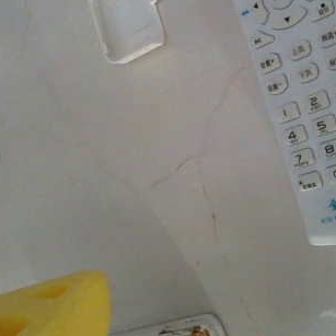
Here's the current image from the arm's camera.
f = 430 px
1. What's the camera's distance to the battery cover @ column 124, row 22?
25.4 cm
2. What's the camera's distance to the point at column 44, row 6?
29.3 cm
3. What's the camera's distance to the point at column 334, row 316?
20.6 cm
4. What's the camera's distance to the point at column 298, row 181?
18.2 cm
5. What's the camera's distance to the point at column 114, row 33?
26.0 cm
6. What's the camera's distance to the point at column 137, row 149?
26.4 cm
